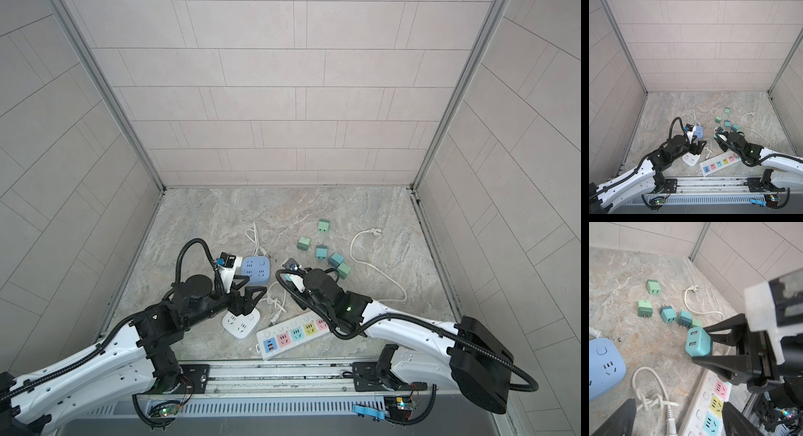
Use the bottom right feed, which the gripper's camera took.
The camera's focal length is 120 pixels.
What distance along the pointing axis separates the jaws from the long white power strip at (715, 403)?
about 123 mm

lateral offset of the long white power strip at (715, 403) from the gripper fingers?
90 mm to the right

